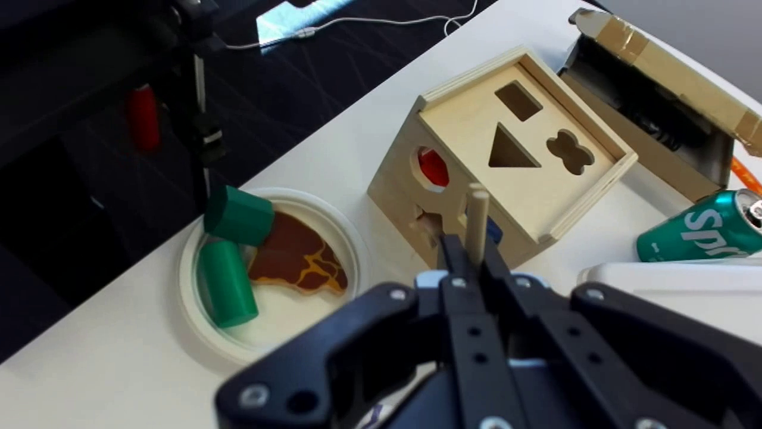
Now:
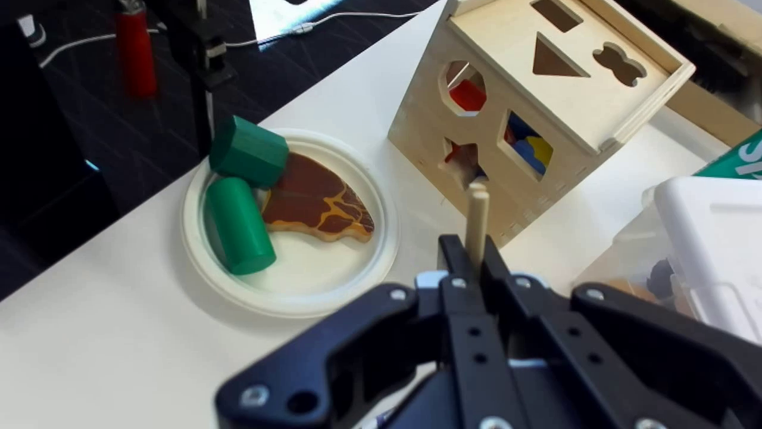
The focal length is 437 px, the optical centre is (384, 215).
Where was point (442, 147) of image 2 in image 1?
[413, 211]
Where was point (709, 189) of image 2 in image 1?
[633, 276]
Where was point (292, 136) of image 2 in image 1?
[278, 196]
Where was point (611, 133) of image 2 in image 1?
[550, 227]
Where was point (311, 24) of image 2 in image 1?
[313, 28]
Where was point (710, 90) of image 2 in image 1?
[673, 148]
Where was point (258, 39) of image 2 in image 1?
[261, 42]
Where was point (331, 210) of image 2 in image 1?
[310, 267]
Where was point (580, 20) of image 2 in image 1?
[540, 106]
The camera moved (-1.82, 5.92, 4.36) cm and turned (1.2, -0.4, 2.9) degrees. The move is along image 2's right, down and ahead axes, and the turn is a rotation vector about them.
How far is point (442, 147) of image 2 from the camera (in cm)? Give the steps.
In image 1: (413, 211)
Lens distortion: small
Corrected for the turn = (413, 211) rotated by (-1.2, 0.4, -2.9) degrees = (416, 219)
Disparity in y = 219 - 147 = 72 px
Pixels from centre = 219 - 215 = 4 px
Depth = (focal length * move down - pixels from centre * move ahead) / disparity = (437 * 5.92 - 4 * 4.36) / 72 = (2587.04 - 17.44) / 72 = 2569.6 / 72 = 35.7 cm
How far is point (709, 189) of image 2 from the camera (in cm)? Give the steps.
In image 1: (633, 276)
Lens distortion: small
Corrected for the turn = (633, 276) rotated by (-1.2, 0.4, -2.9) degrees = (641, 273)
Disparity in y = 273 - 189 = 84 px
Pixels from centre = 273 - 215 = 58 px
Depth = (focal length * move down - pixels from centre * move ahead) / disparity = (437 * 5.92 - 58 * 4.36) / 84 = (2587.04 - 252.88) / 84 = 2334.16 / 84 = 27.8 cm
